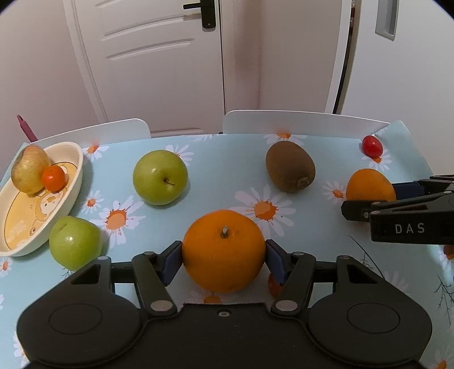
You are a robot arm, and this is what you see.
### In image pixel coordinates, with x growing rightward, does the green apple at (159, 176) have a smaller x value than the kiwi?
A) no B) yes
B) yes

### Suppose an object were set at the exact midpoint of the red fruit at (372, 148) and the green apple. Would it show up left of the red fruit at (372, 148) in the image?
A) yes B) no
A) yes

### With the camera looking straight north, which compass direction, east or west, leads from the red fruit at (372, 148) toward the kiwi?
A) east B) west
B) west

